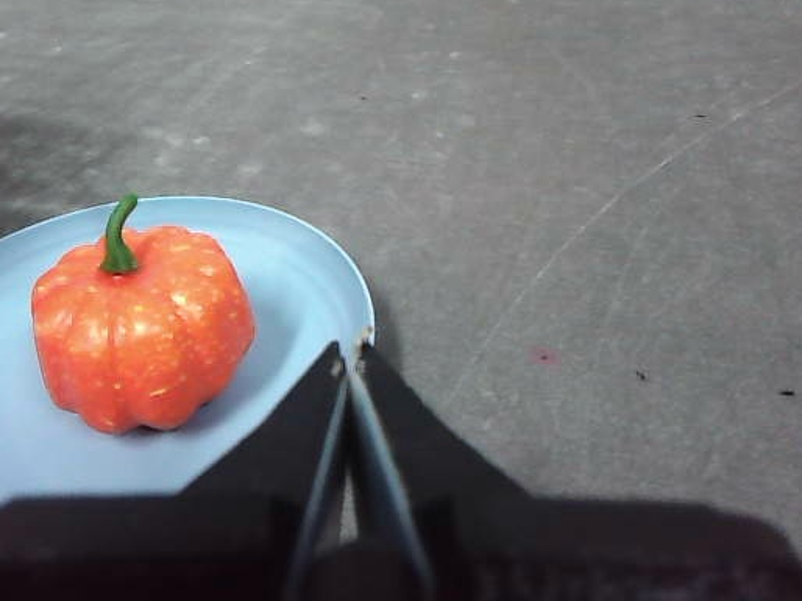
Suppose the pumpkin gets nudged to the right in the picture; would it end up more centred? yes
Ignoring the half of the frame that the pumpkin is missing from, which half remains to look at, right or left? left
